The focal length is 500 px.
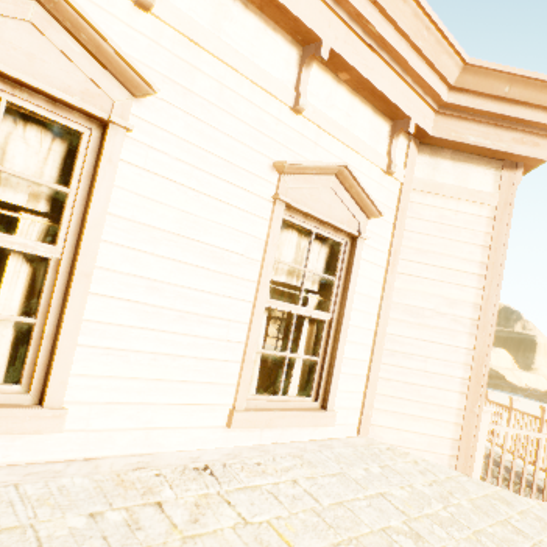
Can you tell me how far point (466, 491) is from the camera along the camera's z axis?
4.61 meters

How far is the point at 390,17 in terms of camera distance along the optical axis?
4.27 meters

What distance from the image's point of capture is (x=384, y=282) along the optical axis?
5.15m

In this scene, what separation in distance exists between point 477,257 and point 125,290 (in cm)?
380

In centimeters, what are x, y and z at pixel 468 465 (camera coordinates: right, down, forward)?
(206, 202, 504)

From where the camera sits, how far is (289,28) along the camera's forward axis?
3945mm

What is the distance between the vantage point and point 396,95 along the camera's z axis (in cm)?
473

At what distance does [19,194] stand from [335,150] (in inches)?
103

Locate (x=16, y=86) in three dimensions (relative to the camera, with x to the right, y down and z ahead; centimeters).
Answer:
(-134, -98, 276)

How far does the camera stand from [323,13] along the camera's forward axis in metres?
3.96

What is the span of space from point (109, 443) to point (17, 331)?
88 cm

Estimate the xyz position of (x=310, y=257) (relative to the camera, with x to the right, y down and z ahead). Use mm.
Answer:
(366, -140, 4671)

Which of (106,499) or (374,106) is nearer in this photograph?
(106,499)

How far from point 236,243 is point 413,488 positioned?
2644mm

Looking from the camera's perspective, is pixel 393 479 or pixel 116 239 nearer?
pixel 116 239

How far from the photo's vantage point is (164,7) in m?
3.24

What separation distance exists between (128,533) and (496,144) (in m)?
4.91

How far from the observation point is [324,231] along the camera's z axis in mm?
4558

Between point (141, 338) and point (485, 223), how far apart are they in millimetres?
3915

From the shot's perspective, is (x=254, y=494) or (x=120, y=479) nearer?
(x=120, y=479)

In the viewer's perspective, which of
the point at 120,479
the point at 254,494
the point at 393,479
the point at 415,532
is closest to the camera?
the point at 120,479

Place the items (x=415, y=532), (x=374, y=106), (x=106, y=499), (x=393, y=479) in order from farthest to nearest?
1. (x=374, y=106)
2. (x=393, y=479)
3. (x=415, y=532)
4. (x=106, y=499)

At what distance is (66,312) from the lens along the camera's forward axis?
2.92 meters
